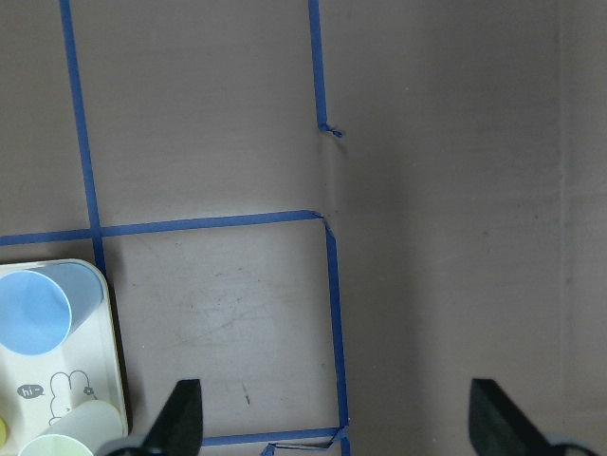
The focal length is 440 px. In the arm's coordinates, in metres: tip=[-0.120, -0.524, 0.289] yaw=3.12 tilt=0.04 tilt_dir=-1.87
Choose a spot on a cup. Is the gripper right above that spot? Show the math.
Cup: pixel (47, 301)
Going straight down, the gripper lands at: (317, 263)
Offset right in the picture ≈ -0.276 m
Offset up in the picture ≈ -0.033 m
Picture right, in the arm's axes = (cos(yaw), sin(yaw)) = (cos(3.12), sin(3.12)) = (-1.000, 0.022)
Picture up, in the arm's axes = (-sin(yaw), cos(yaw)) = (-0.022, -1.000)
Move = offset right × picture right + offset up × picture up = -0.276 × (-1.000, 0.022) + (-0.033) × (-0.022, -1.000) = (0.277, 0.027) m
New position = tip + move = (-0.120, -0.524) + (0.277, 0.027) = (0.157, -0.497) m
Distance to move = √(0.277² + 0.027²) = 0.278 m
Lined up (within 0.02 m)? 0.278 ≥ 0.02, so no
